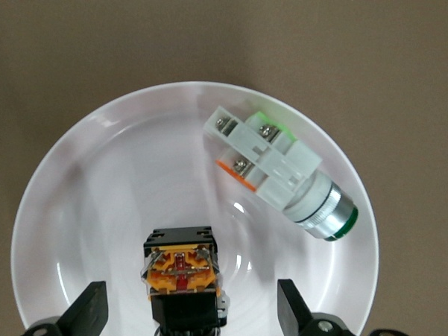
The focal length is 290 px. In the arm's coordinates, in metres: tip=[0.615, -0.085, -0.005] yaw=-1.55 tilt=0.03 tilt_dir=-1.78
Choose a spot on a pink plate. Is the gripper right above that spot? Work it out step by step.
Pink plate: pixel (105, 202)
Going straight down, the gripper lands at: (192, 285)
Gap right in the picture ≈ -0.045 m
Gap up in the picture ≈ 0.049 m
Picture right, in the arm's axes = (cos(yaw), sin(yaw)) = (cos(-1.55), sin(-1.55)) = (0.021, -1.000)
Picture up, in the arm's axes = (-sin(yaw), cos(yaw)) = (1.000, 0.021)
Move = gap right × picture right + gap up × picture up = -0.045 × (0.021, -1.000) + 0.049 × (1.000, 0.021) = (0.048, 0.046) m
Goal = tip + move = (0.615, -0.085) + (0.048, 0.046) = (0.663, -0.039) m
Length of the move = √(0.048² + 0.046²) = 0.066 m
Lined up (within 0.02 m)? 0.066 ≥ 0.02, so no
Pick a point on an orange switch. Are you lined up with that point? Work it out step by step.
Orange switch: pixel (182, 280)
Going straight down, the gripper lands at: (192, 285)
Gap right in the picture ≈ -0.003 m
Gap up in the picture ≈ 0.018 m
Picture right, in the arm's axes = (cos(yaw), sin(yaw)) = (cos(-1.55), sin(-1.55)) = (0.021, -1.000)
Picture up, in the arm's axes = (-sin(yaw), cos(yaw)) = (1.000, 0.021)
Move = gap right × picture right + gap up × picture up = -0.003 × (0.021, -1.000) + 0.018 × (1.000, 0.021) = (0.018, 0.003) m
Goal = tip + move = (0.615, -0.085) + (0.018, 0.003) = (0.633, -0.082) m
Length of the move = √(0.018² + 0.003²) = 0.018 m
Lined up (within 0.02 m)? 0.018 < 0.02, so yes
